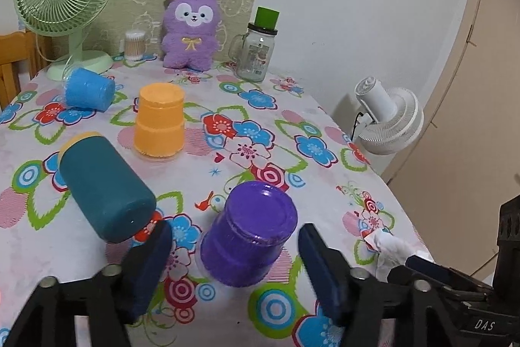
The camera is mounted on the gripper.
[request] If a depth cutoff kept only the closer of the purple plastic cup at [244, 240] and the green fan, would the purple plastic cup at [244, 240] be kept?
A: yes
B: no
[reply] A: yes
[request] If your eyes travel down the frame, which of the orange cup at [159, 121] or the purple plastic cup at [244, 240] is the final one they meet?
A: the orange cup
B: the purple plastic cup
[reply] B: the purple plastic cup
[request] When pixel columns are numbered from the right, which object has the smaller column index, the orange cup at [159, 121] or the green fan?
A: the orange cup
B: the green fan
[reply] A: the orange cup
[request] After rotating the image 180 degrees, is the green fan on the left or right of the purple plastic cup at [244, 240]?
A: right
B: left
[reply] A: right
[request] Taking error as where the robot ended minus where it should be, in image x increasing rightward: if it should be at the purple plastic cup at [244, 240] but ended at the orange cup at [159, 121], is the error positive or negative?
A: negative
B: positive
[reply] A: negative
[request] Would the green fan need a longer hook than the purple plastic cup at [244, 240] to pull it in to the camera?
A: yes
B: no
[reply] A: yes
